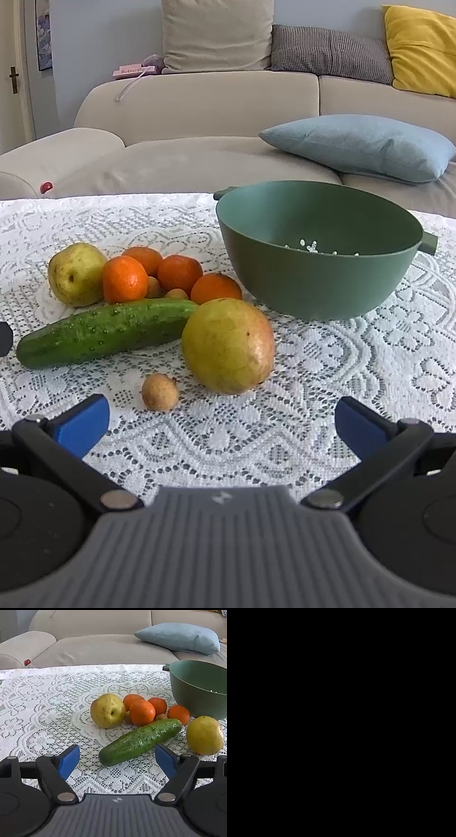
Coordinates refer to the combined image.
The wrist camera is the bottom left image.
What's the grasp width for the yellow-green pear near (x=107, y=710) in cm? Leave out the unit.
6.1
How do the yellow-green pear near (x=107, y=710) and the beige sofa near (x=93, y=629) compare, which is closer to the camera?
yellow-green pear
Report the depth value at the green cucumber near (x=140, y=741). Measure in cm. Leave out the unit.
24.7
